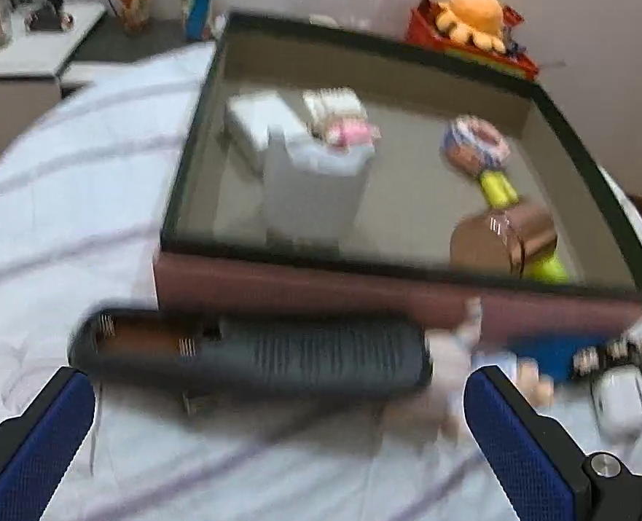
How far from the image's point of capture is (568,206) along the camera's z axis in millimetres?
312

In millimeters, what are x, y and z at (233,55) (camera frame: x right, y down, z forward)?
(-67, -162, 325)

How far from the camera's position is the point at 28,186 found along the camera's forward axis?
22.3 centimetres

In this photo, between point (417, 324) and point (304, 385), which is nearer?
point (304, 385)

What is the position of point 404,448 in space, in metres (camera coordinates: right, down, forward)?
(0.039, 0.085, 0.190)

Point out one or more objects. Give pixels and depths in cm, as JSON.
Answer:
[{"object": "shallow dark-rimmed box", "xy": [607, 192], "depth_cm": 27.2}, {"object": "long dark remote-like case", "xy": [257, 356], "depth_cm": 17.1}]

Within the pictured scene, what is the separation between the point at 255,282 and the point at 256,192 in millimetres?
97

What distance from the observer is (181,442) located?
16.7 centimetres

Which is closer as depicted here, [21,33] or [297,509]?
[297,509]

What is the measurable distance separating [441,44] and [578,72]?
2.248 ft

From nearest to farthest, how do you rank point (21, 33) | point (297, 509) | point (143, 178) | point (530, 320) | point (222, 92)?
point (297, 509) → point (530, 320) → point (143, 178) → point (222, 92) → point (21, 33)

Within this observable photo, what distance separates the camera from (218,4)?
1.030m

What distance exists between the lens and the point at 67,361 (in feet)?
0.561

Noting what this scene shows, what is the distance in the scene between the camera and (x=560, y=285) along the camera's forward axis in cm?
20.1

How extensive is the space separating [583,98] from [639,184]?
0.711 m

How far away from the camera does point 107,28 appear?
944 millimetres

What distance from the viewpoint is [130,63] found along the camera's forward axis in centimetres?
86.7

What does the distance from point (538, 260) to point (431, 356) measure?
0.093 meters
